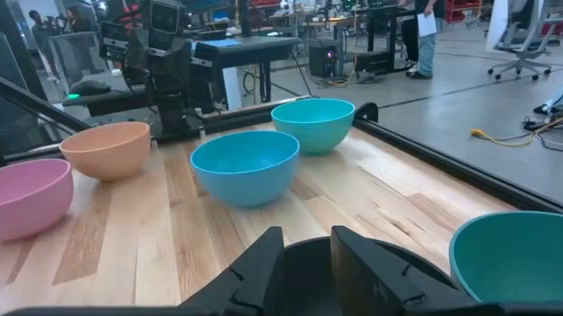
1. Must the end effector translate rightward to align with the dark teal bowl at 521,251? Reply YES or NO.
YES
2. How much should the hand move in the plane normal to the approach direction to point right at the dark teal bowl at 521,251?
right: 200 millimeters, then down: 97 millimeters
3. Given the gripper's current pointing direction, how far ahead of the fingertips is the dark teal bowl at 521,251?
~141 millimeters
